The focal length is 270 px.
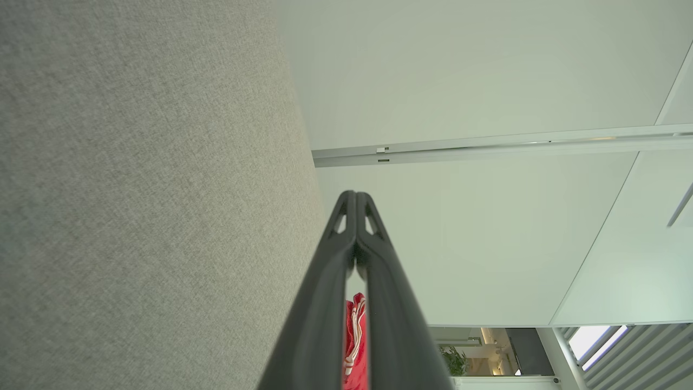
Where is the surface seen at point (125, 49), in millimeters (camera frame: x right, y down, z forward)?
(-103, -74, 118)

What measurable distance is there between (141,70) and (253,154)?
0.358ft

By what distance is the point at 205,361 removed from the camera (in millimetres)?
164

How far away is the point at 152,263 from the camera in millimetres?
132

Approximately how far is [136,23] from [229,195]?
109 mm

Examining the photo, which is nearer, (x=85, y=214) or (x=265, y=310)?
(x=85, y=214)

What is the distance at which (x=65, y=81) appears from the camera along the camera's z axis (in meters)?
0.10

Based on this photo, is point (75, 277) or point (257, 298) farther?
point (257, 298)

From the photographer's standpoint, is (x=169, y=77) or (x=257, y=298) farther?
(x=257, y=298)

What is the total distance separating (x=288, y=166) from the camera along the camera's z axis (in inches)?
12.33

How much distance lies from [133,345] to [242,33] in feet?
0.77

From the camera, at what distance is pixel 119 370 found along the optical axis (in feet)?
0.37

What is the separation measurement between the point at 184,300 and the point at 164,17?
159mm

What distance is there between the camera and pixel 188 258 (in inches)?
6.05

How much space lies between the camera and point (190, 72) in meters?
0.16

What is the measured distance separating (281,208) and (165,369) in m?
0.17

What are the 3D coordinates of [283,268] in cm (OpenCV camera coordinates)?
(-6.8, 6.7, 28.8)

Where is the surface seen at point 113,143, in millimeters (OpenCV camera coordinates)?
(-103, -28, 113)

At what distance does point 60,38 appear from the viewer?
0.302ft

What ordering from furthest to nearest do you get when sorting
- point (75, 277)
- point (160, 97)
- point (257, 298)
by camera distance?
point (257, 298), point (160, 97), point (75, 277)

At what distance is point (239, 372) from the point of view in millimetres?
199

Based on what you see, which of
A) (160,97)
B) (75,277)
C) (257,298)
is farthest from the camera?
(257,298)

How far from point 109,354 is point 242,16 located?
25.2 centimetres
